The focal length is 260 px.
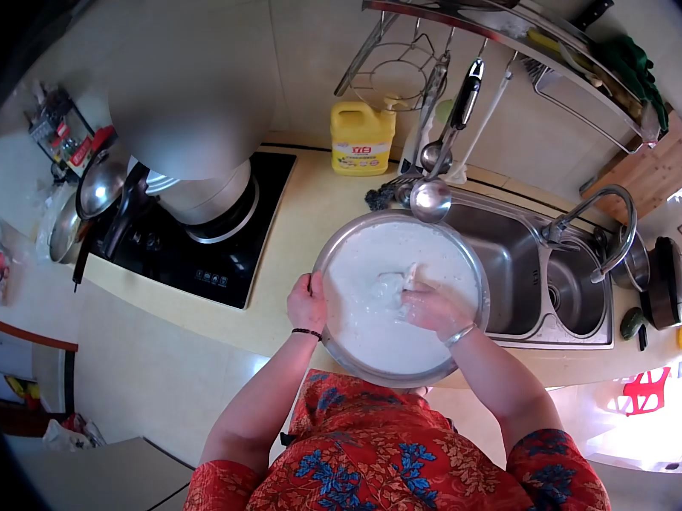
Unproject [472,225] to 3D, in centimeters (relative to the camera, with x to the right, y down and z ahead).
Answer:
(42.6, -9.9, 77.9)

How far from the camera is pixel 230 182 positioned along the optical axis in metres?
0.490

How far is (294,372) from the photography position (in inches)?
14.39

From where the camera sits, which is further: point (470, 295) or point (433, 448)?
point (470, 295)

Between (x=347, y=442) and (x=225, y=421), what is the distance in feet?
0.519

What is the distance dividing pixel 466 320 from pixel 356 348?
0.197 m

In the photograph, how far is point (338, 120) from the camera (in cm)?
52.0

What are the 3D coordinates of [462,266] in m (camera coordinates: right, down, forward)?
(0.244, 0.021, 0.493)

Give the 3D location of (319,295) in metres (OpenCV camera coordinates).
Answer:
(-0.037, 0.067, 0.439)

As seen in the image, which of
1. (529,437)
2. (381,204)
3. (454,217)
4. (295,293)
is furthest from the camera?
(454,217)

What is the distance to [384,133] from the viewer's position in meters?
0.543

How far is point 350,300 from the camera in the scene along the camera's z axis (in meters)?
0.484

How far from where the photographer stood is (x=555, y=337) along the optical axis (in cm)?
52.5

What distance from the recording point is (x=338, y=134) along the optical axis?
21.54 inches

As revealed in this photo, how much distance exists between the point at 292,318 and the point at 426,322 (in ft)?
0.736

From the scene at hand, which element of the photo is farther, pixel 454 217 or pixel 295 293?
pixel 454 217

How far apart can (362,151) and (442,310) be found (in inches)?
15.64

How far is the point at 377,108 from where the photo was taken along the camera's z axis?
0.499 m

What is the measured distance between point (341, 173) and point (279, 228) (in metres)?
0.215

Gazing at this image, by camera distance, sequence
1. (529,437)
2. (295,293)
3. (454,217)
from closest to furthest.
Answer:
(529,437) → (295,293) → (454,217)

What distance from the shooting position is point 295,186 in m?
0.683

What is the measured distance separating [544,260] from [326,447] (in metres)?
0.756

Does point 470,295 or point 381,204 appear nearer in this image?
point 470,295
